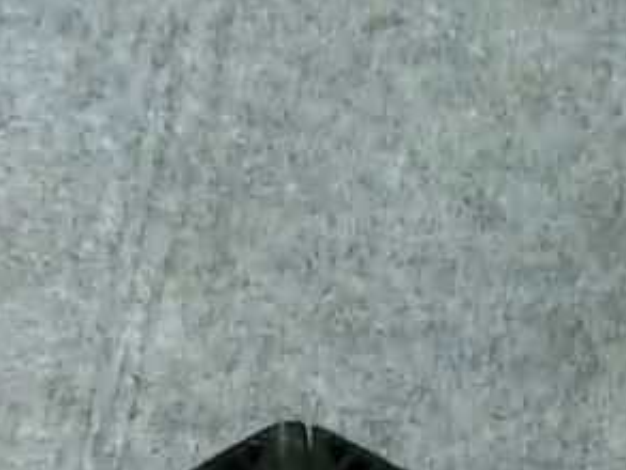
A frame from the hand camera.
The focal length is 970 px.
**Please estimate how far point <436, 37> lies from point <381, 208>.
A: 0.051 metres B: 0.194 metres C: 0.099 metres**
A

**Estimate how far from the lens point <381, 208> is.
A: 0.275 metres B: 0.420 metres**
A

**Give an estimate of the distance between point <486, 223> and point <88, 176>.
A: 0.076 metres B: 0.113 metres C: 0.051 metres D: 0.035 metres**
B

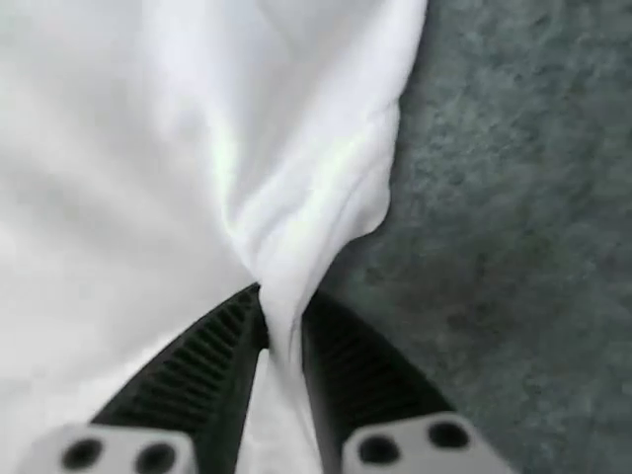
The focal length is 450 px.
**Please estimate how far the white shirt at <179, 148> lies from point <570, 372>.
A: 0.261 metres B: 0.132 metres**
B

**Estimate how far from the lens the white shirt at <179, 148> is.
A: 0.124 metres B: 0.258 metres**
A

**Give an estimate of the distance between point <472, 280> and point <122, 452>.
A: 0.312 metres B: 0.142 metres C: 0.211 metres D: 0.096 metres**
D

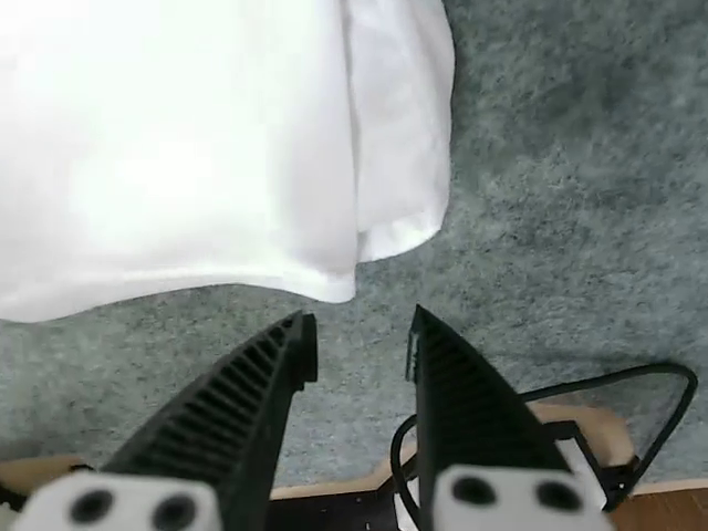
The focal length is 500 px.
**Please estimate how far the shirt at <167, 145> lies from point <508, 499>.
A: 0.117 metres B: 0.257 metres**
A

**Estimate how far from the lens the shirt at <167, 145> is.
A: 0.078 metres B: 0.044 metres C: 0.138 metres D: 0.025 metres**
C

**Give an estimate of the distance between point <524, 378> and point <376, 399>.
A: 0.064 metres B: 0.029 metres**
A

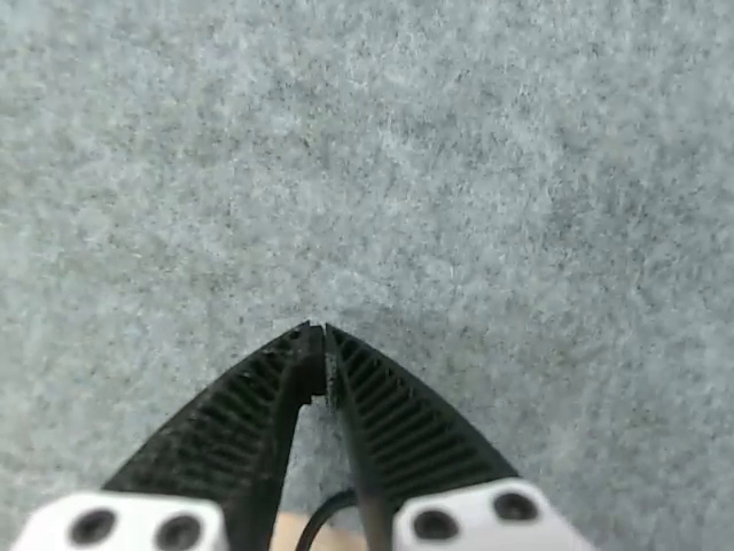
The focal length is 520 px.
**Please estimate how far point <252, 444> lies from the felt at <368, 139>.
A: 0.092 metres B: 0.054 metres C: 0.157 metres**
A

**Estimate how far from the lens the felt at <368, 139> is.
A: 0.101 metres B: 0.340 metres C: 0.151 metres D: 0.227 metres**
C

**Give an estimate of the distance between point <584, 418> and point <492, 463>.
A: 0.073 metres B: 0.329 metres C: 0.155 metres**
A

